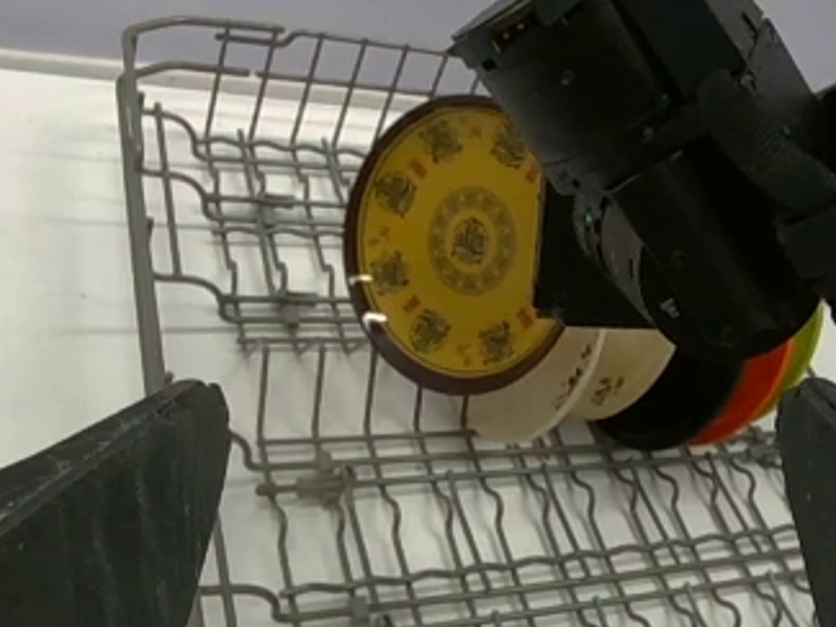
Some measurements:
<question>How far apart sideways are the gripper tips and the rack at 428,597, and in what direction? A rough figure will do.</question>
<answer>Left by 5 cm</answer>
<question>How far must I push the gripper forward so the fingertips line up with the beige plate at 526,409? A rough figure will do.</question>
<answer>~20 cm</answer>
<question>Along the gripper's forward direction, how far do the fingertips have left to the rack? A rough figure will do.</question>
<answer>~11 cm</answer>
